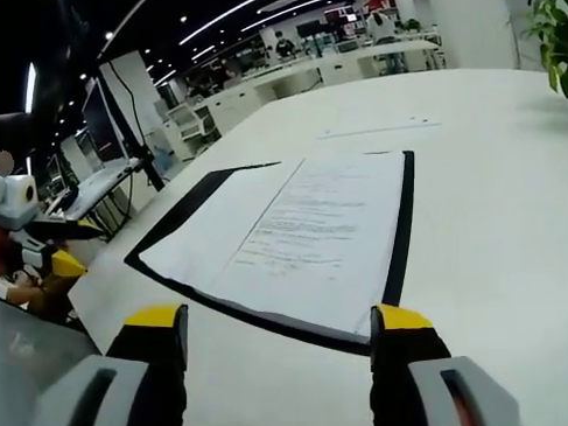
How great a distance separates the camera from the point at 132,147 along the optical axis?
651 mm

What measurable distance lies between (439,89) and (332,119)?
1.177ft

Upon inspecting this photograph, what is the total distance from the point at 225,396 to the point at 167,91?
5.650m

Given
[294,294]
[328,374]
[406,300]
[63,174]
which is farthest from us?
[63,174]

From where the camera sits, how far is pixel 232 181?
0.510 meters

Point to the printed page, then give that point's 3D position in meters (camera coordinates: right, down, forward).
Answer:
(300, 227), at (0.020, 0.017, 0.304)

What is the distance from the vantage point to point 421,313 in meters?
0.171

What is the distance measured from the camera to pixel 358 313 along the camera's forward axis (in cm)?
18.7

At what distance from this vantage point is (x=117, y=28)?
7.665ft

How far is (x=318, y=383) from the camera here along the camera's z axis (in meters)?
0.158

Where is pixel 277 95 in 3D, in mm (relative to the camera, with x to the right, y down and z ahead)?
(-83, -1568, 3026)

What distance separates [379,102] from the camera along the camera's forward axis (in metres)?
0.612

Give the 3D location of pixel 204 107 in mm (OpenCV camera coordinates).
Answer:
(-1073, -1426, 3019)

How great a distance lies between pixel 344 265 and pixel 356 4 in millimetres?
7501

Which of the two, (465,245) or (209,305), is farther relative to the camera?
(209,305)

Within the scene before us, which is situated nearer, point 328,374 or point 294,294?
point 328,374

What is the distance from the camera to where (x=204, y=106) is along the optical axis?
9.759 ft

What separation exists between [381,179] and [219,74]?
516.9cm
